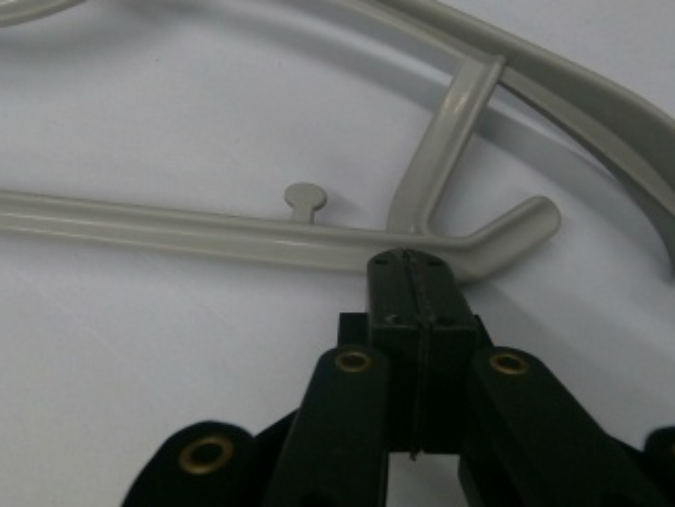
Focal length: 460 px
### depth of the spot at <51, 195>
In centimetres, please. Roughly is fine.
approx. 14 cm

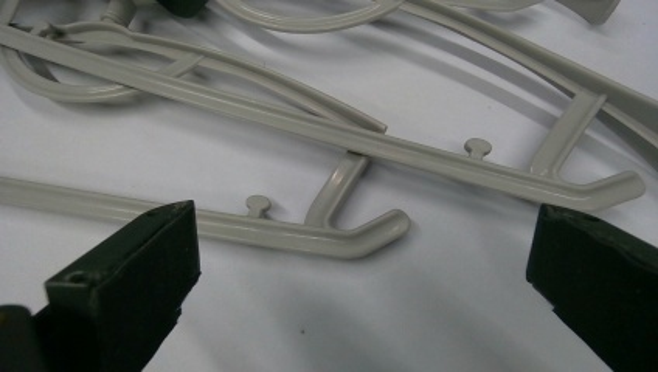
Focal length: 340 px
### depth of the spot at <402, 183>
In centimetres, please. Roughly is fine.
approx. 15 cm

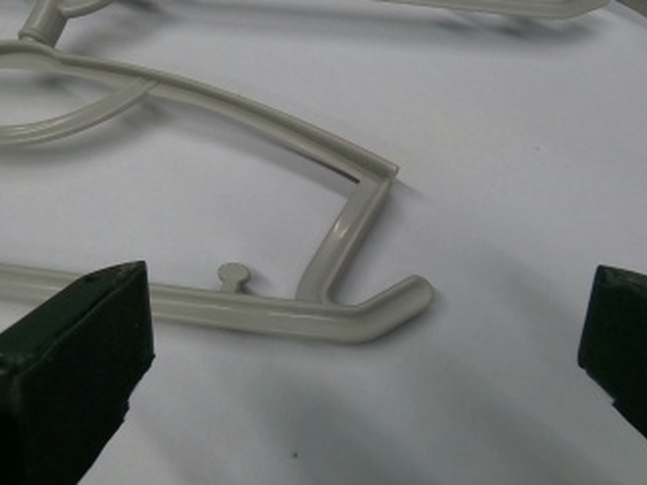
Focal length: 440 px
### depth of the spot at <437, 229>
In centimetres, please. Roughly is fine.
approx. 15 cm

